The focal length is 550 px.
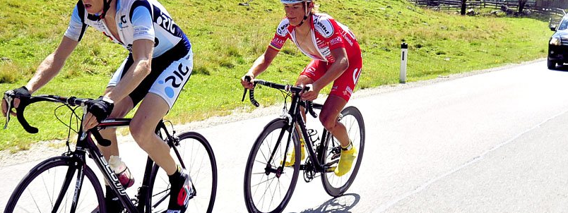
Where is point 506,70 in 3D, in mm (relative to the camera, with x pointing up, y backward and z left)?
(1175, -17767, -7159)

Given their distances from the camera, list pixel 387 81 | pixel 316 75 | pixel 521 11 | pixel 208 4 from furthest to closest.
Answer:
pixel 521 11 > pixel 208 4 > pixel 387 81 > pixel 316 75

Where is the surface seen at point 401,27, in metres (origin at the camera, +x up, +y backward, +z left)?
(5.00, -34.47, -7.38)

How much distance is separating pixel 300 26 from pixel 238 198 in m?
1.67

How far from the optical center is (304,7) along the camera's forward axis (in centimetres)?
443

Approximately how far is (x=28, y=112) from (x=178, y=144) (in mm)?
6253

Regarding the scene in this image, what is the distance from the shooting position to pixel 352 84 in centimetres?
487

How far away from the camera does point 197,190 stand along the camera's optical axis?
4.17 metres

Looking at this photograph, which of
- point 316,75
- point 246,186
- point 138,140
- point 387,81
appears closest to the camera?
point 138,140

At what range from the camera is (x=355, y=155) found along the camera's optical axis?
5.04 m

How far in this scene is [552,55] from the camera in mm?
17381

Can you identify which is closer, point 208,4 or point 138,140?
point 138,140

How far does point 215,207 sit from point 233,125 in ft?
11.8

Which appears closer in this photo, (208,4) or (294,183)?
(294,183)

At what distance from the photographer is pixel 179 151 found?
3.87m

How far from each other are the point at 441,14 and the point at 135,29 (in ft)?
167

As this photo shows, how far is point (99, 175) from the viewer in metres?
5.91

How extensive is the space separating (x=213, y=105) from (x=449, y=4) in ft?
193

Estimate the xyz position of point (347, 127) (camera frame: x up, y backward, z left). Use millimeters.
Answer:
(-198, -5267, -610)

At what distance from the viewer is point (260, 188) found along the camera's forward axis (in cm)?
438

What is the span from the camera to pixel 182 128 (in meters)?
8.06

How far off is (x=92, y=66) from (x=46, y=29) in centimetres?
634

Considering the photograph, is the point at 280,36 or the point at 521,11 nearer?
the point at 280,36
